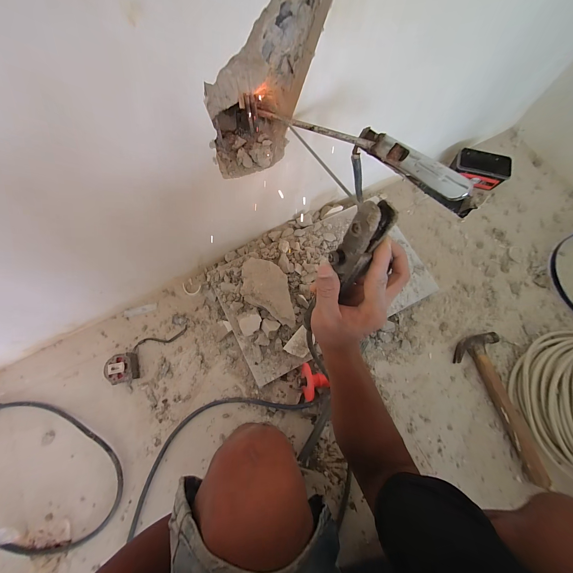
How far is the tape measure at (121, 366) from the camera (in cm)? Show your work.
Edge pixels: (103, 369), (139, 369)
Actual size parallel to the image plane ≈ 8.5 cm
Size in pixels = 139 - 103 = 36 px
Focal length ≈ 250 px
Depth = focal length · actual size / size in pixels = 250 · 8.5 / 36 = 59.0 cm
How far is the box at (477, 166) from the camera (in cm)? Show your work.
Edge pixels: (450, 164), (510, 177)
Actual size parallel to the image plane ≈ 17.7 cm
Size in pixels = √((510 - 450)² + (177 - 164)²) = 61 px
Depth = focal length · actual size / size in pixels = 250 · 17.7 / 61 = 72.5 cm
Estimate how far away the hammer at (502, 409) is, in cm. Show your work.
Edge pixels: (484, 332), (540, 488)
Actual size parallel to the image plane ≈ 36.7 cm
Size in pixels = √((540 - 484)² + (488 - 332)²) = 166 px
Depth = focal length · actual size / size in pixels = 250 · 36.7 / 166 = 55.3 cm
